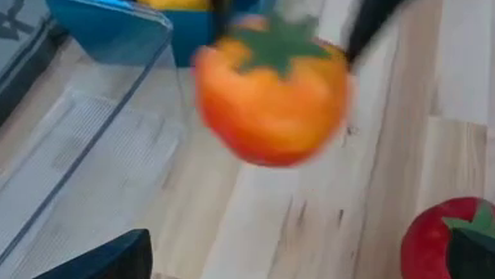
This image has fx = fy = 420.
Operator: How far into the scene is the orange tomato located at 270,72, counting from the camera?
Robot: ~179 mm
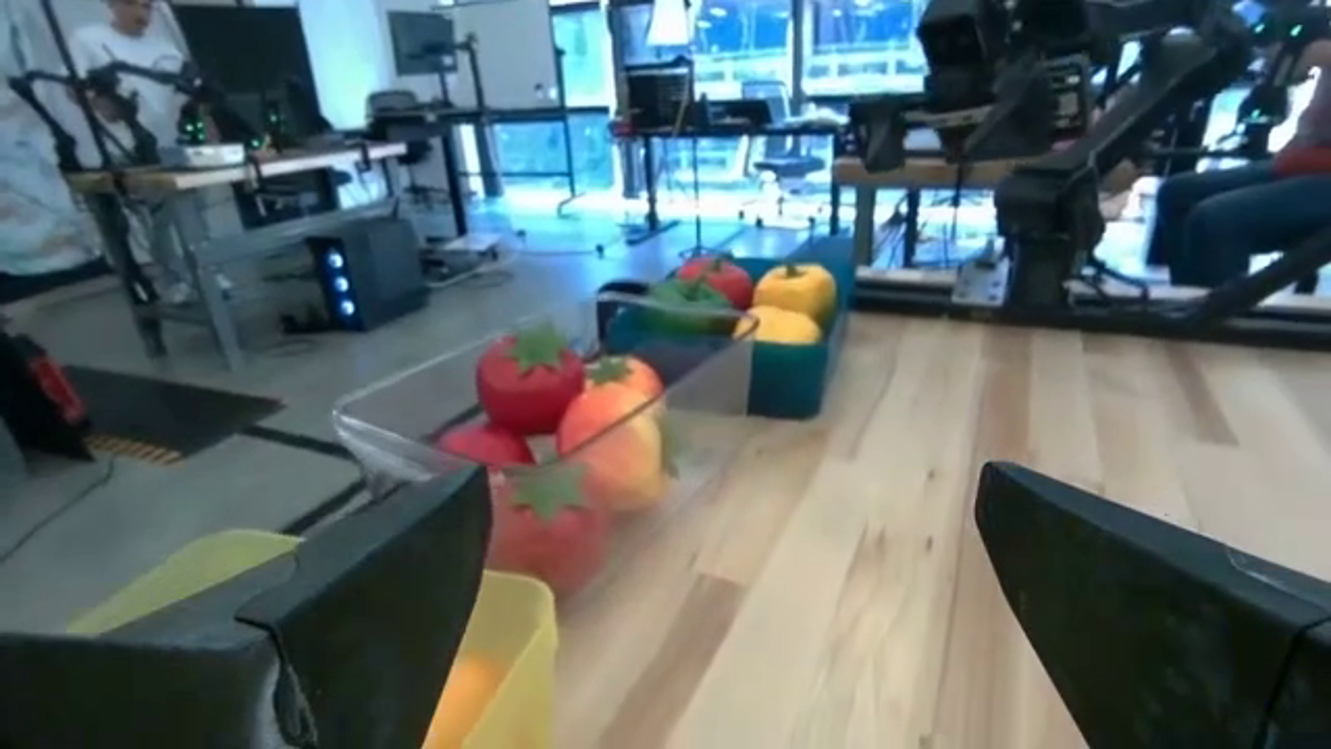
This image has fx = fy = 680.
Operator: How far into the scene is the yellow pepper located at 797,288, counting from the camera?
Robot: ~613 mm
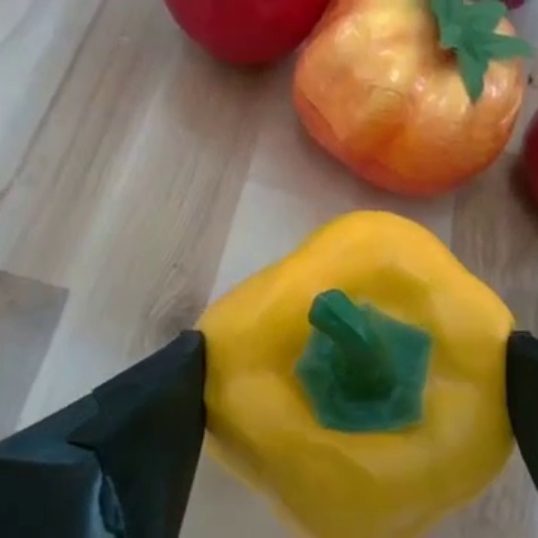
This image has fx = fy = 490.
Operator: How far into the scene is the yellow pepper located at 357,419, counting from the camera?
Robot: ~91 mm
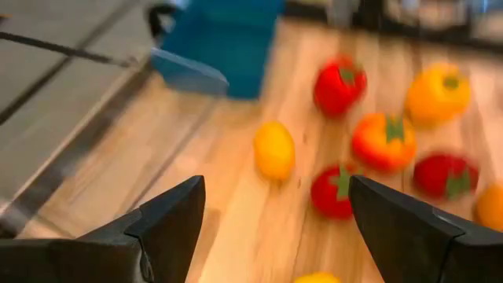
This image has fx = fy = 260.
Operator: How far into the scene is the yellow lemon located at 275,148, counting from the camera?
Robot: ~327 mm
